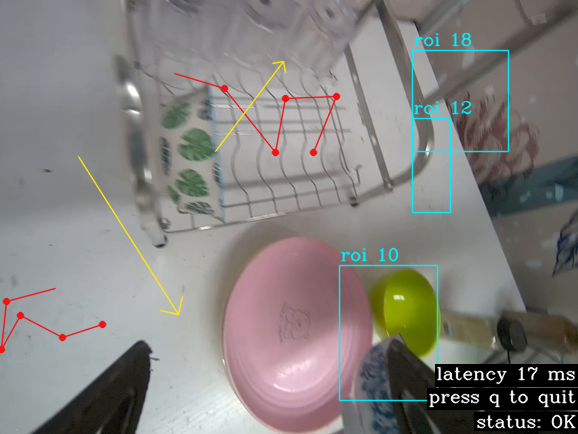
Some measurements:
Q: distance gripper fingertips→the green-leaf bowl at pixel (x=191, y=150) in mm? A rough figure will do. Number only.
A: 144
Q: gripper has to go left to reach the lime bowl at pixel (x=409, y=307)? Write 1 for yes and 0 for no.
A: 0
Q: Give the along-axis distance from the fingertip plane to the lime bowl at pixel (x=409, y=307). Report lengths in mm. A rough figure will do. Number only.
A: 214
